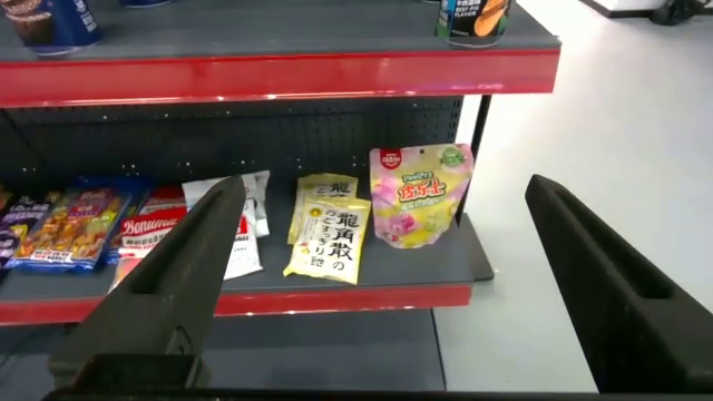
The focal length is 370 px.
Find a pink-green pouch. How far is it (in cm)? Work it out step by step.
Position in the image: (421, 195)
Opposite edges: (372, 200), (465, 193)
Size in the image = √((465 − 372)² + (200 − 193)²) = 93 px
Actual size ≈ 16.3 cm
Depth = focal length × actual size / size in the image = 370 × 16.3 / 93 = 64.8 cm
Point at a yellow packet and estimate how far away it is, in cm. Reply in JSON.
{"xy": [330, 241], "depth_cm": 67.0}
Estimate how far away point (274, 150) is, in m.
0.783
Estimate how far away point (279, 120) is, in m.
0.736
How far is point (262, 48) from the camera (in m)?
0.336
